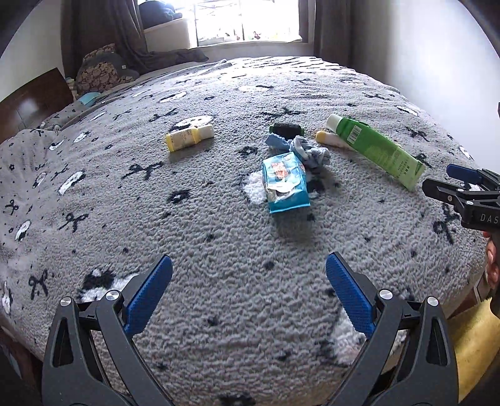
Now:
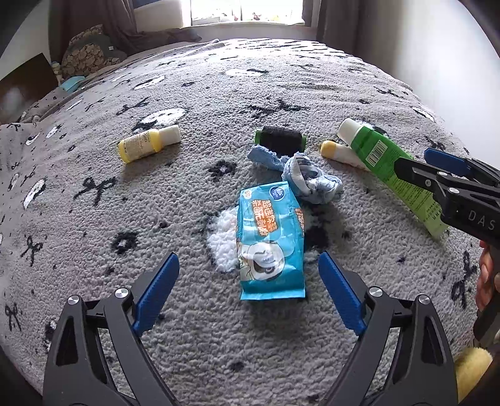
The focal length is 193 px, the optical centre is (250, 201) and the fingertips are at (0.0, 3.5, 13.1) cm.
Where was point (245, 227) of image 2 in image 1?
[268, 175]
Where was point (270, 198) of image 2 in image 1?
[282, 161]
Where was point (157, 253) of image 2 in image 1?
[207, 198]
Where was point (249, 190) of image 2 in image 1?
[268, 158]
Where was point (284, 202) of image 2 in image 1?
[292, 161]
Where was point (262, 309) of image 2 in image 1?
[283, 223]
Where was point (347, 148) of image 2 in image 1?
[334, 135]
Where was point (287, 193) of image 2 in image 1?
[293, 157]
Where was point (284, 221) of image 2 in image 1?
[292, 170]
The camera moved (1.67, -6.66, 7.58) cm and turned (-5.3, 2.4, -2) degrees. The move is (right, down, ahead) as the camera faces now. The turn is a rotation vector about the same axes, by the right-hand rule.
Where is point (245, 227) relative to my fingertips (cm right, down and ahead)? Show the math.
Same point in image 1: (268, 175)
Lens distortion: small
With the camera's turn undone = (268, 175) rotated by (5.3, -2.4, 2) degrees = (261, 157)
Shift in y = 157 - 227 = -70 px
Pixels from centre = 157 - 201 = -44 px
Depth = (focal length × move down - pixels from centre × move ahead) / shift = (193 × (-6.66) - (-44) × 7.58) / (-70) = (-1285.38 - (-333.52)) / (-70) = -951.86 / (-70) = 13.6 cm
Right of the camera = (x - centre x) × depth / focal length = (245 - 250) × 13.6 / 193 = -0.4 cm
Down from the camera = (y - centre y) × depth / focal length = (227 - 201) × 13.6 / 193 = 1.8 cm
From the fingertips = (right, down, depth) - fingertips = (-0.4, 1.8, 13.6) - (0.0, 3.5, 13.1) = (-0.4, -1.7, 0.5) cm
Is that point where the fingertips would close? maybe
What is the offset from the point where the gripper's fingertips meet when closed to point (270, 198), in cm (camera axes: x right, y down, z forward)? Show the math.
Same point in image 1: (282, 161)
Lens distortion: small
With the camera's turn undone = (282, 161) rotated by (5.3, -2.4, 2) degrees = (276, 143)
Shift in y = 143 - 198 = -55 px
Pixels from centre = 143 - 201 = -58 px
Depth = (focal length × move down - pixels from centre × move ahead) / shift = (193 × (-6.66) - (-58) × 7.58) / (-55) = (-1285.38 - (-439.64)) / (-55) = -845.74 / (-55) = 15.4 cm
Right of the camera = (x - centre x) × depth / focal length = (270 - 250) × 15.4 / 193 = 1.6 cm
Down from the camera = (y - centre y) × depth / focal length = (198 - 201) × 15.4 / 193 = -0.2 cm
From the fingertips = (right, down, depth) - fingertips = (1.6, -0.2, 15.4) - (0.0, 3.5, 13.1) = (1.6, -3.7, 2.3) cm
Is that point where the fingertips would close? no
